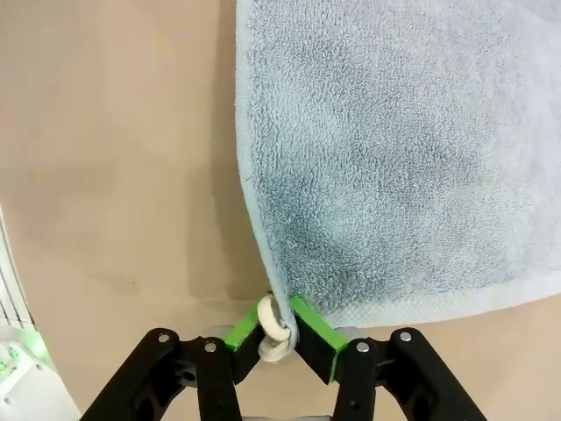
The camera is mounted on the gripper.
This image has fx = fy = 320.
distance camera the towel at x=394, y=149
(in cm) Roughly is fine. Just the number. 13
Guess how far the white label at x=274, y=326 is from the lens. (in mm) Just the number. 120
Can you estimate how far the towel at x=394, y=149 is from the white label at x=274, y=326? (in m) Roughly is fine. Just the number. 0.09
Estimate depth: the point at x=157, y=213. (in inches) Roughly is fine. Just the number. 5
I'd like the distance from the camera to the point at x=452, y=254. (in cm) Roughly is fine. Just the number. 14
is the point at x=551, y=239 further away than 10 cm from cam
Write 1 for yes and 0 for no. 1
